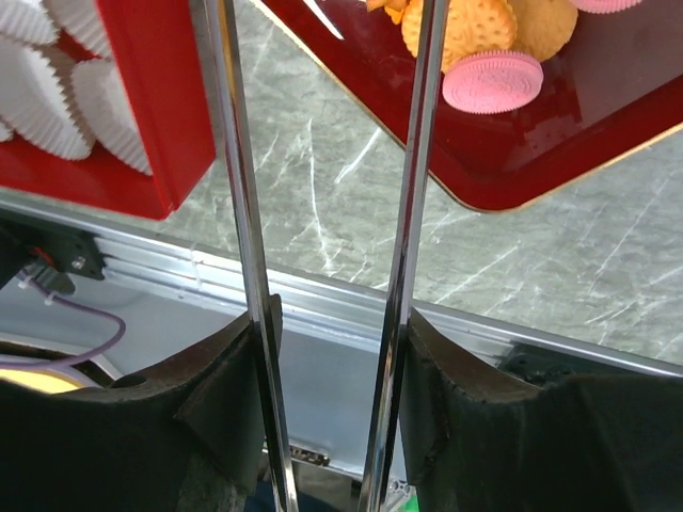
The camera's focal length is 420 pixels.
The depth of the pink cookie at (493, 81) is 7 in.
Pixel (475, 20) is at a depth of 7 in.
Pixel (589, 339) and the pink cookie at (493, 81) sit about 10 in from each other.
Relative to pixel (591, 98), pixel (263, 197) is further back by 4 in.
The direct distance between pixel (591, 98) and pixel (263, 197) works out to 8 in.
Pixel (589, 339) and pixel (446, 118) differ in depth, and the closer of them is pixel (446, 118).
